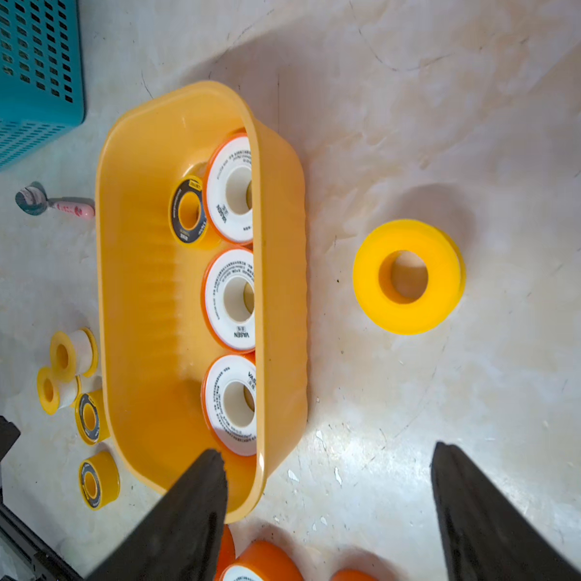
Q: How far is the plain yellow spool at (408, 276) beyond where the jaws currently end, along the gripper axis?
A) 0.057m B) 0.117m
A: B
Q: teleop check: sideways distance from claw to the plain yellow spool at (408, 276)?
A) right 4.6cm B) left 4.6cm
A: A
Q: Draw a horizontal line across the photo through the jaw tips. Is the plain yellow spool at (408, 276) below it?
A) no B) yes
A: A
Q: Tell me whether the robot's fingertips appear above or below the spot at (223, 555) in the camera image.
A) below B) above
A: B
